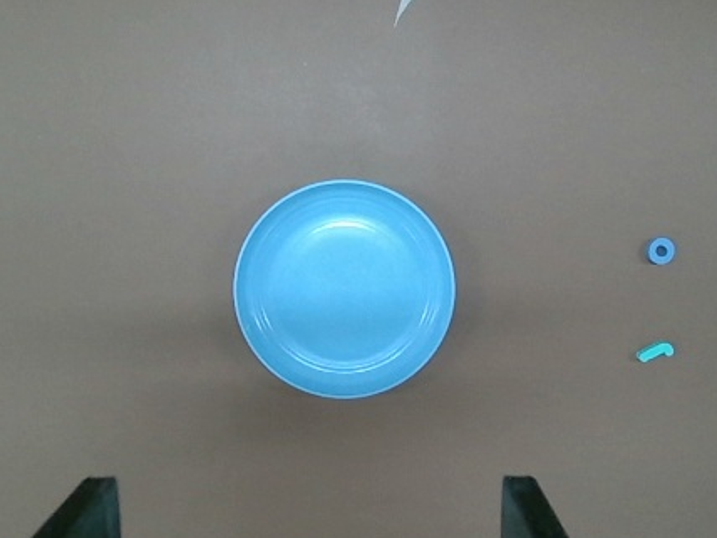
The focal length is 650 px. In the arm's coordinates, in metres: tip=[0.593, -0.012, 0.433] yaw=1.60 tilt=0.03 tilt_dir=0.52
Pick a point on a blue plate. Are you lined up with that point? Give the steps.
Blue plate: at (342, 280)
Spot straight below the gripper: (335, 257)
Error right in the image: about 0.006 m
Error up in the image: about -0.021 m
Image right, in the arm's axes = (cos(yaw), sin(yaw)) = (cos(1.60), sin(1.60)) = (-0.029, 1.000)
Image up, in the arm's axes = (-sin(yaw), cos(yaw)) = (-1.000, -0.029)
Move = error right * image right + error up * image up = 0.006 * (-0.029, 1.000) + (-0.021) * (-1.000, -0.029) = (0.021, 0.007) m
Target = tip + move = (0.593, -0.012) + (0.021, 0.007) = (0.614, -0.005) m
Distance to move = sqrt(0.021^2 + 0.007^2) = 0.022 m
Lined up (within 0.02 m)? 0.022 >= 0.02, so no
